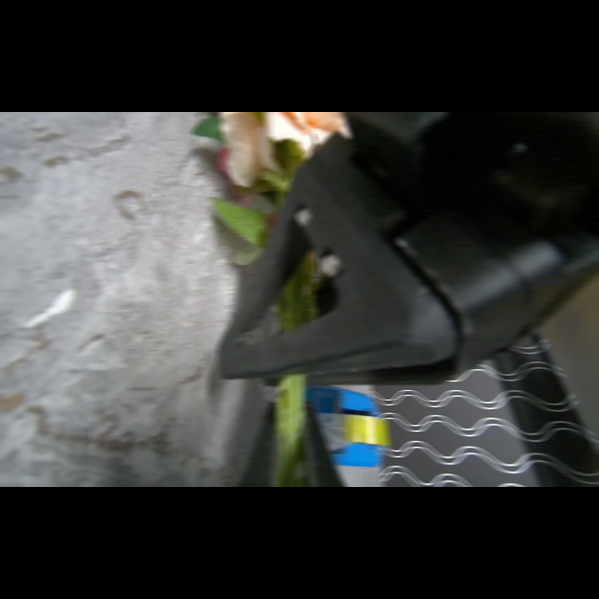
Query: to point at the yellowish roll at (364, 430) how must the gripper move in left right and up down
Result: Depth aside, aligning with the yellowish roll at (364, 430) needs a move of 6.0 cm right and 8.2 cm down.
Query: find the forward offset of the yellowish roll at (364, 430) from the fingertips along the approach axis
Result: Along where the gripper points, the separation between its tips and the yellowish roll at (364, 430) is 4.6 cm.
